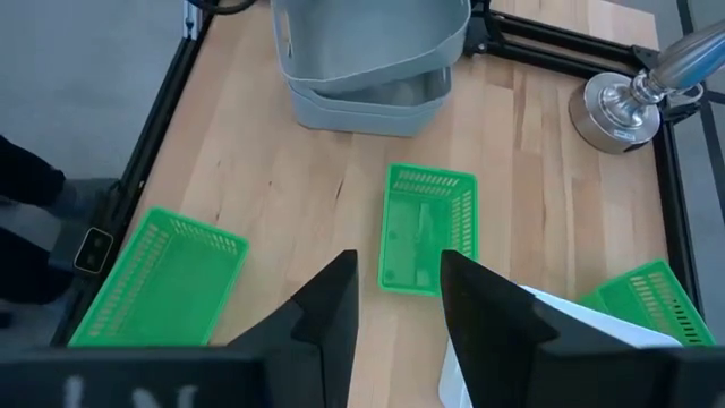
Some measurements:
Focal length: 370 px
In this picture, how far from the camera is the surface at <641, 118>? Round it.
Roughly 55 cm from the viewpoint.
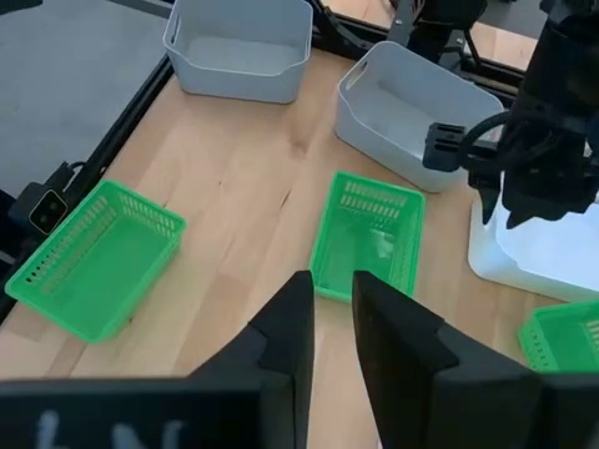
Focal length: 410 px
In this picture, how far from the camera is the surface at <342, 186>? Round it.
Roughly 51 cm from the viewpoint.
